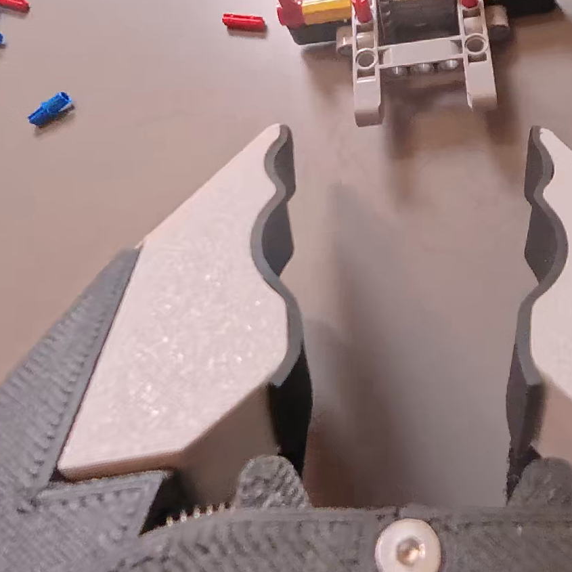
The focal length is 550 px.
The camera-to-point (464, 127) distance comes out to fifteen centimetres.
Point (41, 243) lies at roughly twenty centimetres from the camera.
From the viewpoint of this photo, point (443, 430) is fourteen centimetres away.
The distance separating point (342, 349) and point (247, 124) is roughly eight centimetres.
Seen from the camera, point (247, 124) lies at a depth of eighteen centimetres.
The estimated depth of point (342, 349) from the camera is sixteen centimetres.
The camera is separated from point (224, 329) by eight centimetres.
